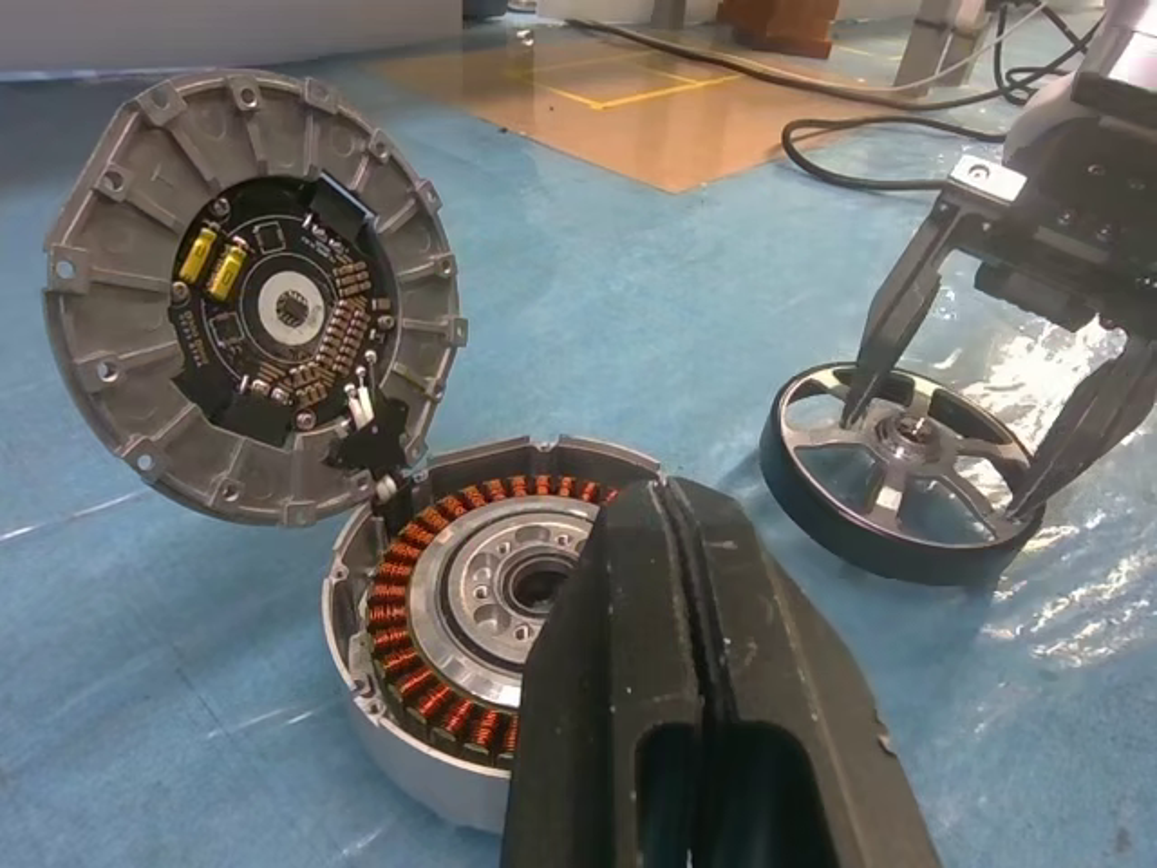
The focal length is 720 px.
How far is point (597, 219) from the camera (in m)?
0.391
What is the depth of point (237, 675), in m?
0.165
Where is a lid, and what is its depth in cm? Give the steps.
Pixel: (259, 330)
Edge pixels: (70, 194), (441, 395)
Span in pixels = sqrt((441 - 70)^2 + (395 - 194)^2) = 422 px
Actual span ≈ 8.6 cm
Distance = focal length * actual span / span in pixels = 720 * 8.6 / 422 = 14.7 cm
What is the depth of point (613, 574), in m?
0.075
